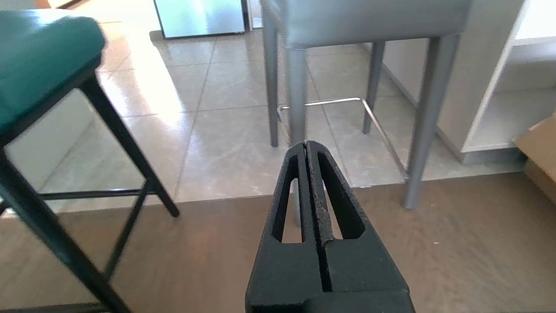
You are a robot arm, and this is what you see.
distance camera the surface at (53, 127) ~121.7 cm
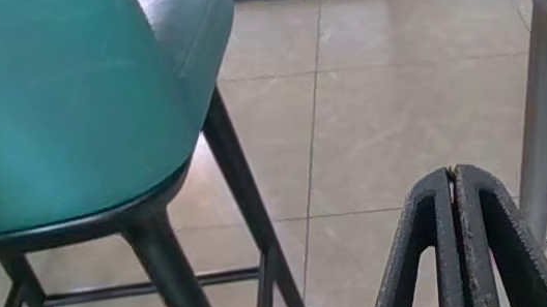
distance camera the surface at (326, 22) ~210.4 cm
